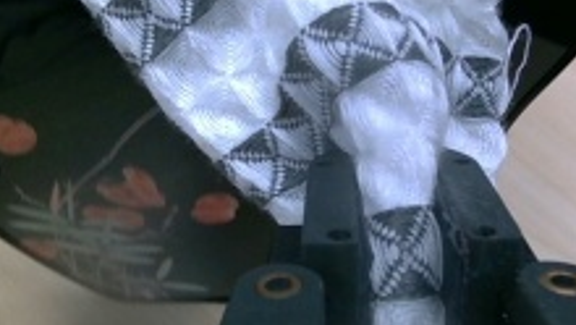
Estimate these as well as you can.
* **the spot at pixel column 370, row 208 depth from viewpoint:** 9 centimeters.
* **distance from camera to the spot at pixel column 82, row 79:** 16 centimeters.
* **which nearer the spot at pixel column 281, row 203 vs the spot at pixel column 305, row 268:** The spot at pixel column 305, row 268.
* **range to the spot at pixel column 370, row 72:** 9 centimeters.
